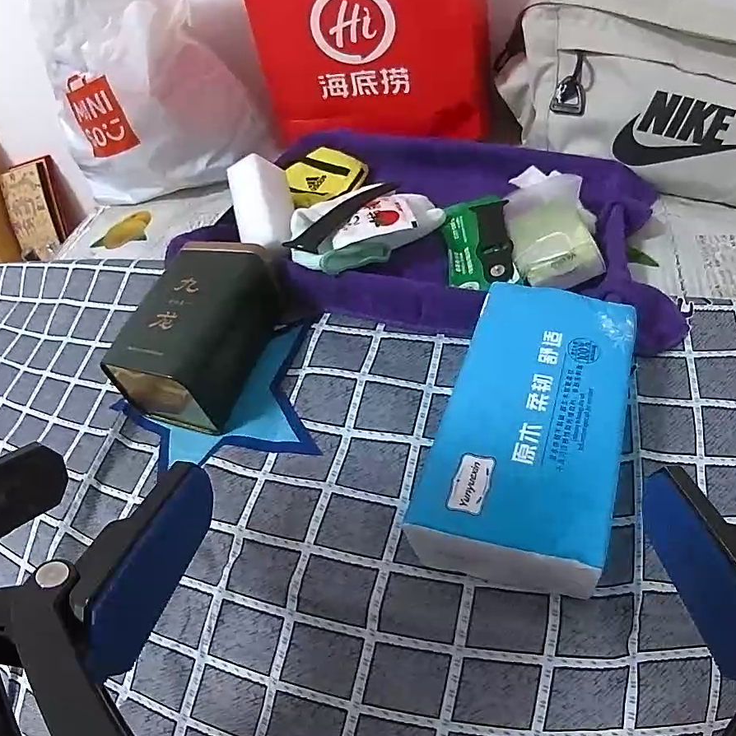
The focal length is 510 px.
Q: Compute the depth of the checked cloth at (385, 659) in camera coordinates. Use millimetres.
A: 202 mm from the camera.
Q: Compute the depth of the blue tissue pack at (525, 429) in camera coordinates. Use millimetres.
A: 221 mm from the camera.
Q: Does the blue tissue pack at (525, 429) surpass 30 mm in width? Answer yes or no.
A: yes
